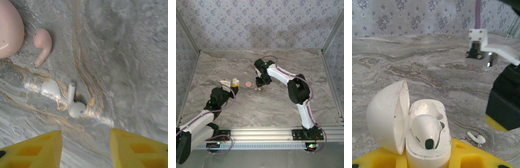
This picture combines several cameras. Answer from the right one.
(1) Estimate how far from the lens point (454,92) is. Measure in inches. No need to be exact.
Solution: 15in
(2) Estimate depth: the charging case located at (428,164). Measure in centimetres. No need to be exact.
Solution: 6cm
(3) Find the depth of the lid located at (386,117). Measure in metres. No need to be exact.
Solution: 0.06m
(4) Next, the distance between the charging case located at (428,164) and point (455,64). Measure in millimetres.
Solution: 417mm
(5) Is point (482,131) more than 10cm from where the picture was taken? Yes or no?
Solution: Yes
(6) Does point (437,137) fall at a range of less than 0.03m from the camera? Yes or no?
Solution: No
